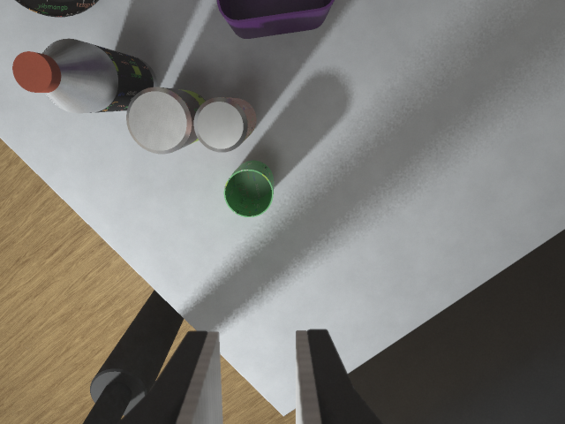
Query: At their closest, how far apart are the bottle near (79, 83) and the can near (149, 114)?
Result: 14 millimetres
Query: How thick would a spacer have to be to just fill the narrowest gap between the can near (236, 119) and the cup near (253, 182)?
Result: 28 millimetres
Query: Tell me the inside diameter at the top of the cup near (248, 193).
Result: 55 millimetres
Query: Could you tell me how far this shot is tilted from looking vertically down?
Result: 16 degrees
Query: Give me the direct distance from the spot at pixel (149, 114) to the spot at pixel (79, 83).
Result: 68 millimetres
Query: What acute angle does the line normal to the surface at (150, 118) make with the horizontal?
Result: 90 degrees
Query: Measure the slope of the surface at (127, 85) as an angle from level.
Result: 90 degrees
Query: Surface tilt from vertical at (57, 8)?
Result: 65 degrees
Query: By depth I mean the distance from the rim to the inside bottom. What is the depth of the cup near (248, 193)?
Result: 76 millimetres
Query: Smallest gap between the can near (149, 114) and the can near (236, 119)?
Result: 5 millimetres
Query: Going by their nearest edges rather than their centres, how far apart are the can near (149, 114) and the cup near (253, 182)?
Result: 58 millimetres
